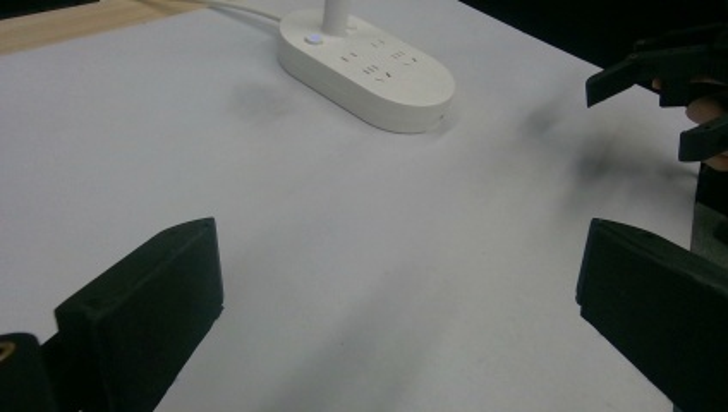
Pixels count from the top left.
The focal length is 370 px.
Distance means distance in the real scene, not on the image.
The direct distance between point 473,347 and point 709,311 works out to 16.2cm.
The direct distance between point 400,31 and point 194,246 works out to 43.7cm.
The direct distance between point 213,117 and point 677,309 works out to 29.6cm.
